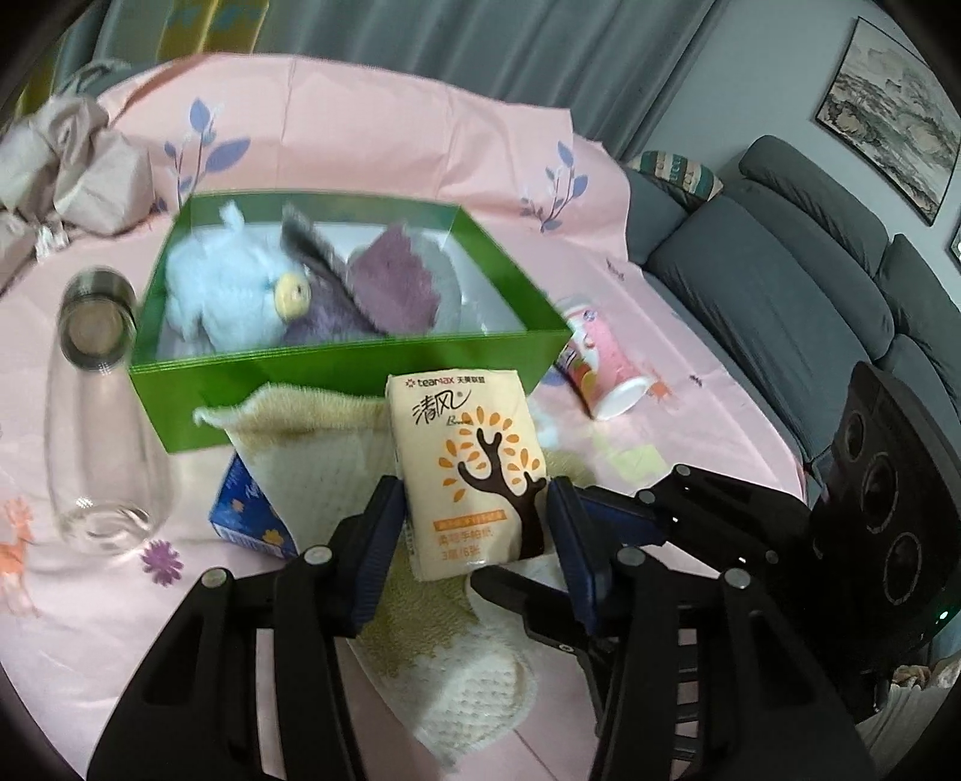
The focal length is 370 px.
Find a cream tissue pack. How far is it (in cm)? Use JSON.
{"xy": [472, 462], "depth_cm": 12.1}
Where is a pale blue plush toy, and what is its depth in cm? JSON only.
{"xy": [228, 288], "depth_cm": 14.5}
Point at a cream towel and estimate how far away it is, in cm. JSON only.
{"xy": [324, 444], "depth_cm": 15.7}
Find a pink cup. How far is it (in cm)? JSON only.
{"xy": [600, 366], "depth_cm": 29.0}
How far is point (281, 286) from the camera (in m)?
0.160
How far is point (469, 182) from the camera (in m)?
0.506
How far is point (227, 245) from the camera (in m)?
0.157
